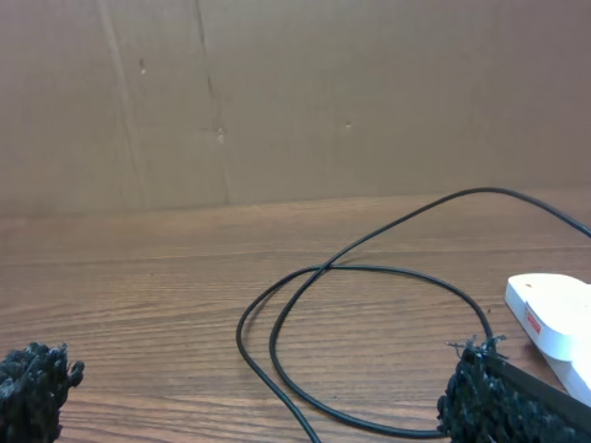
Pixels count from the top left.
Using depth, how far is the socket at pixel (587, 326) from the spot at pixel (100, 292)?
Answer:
They're about 46.3 cm apart.
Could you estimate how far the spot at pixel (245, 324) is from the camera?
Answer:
Estimated at 38.9 cm.
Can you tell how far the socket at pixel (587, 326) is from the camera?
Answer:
Depth: 28.1 cm.
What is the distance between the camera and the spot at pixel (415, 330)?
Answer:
Approximately 36.4 cm.
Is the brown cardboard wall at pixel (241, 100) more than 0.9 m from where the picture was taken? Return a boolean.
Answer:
False
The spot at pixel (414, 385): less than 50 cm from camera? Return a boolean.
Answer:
True
